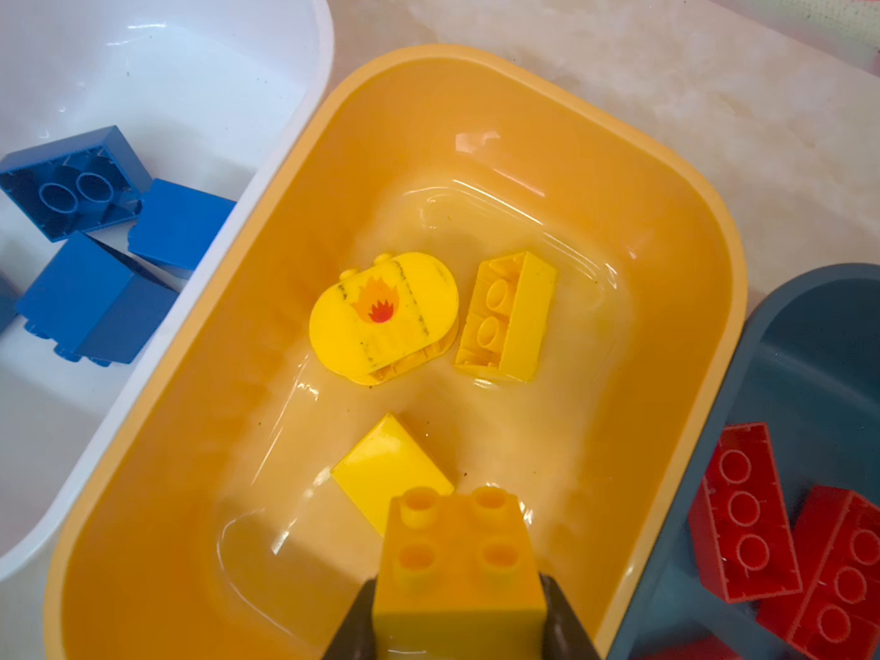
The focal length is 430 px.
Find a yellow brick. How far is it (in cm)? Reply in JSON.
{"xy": [461, 609], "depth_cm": 7.4}
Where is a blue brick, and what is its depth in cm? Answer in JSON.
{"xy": [77, 181], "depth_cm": 18.5}
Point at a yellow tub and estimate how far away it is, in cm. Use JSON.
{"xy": [216, 556], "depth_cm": 18.6}
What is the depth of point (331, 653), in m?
0.07
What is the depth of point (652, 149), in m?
0.15
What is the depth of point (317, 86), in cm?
15.1
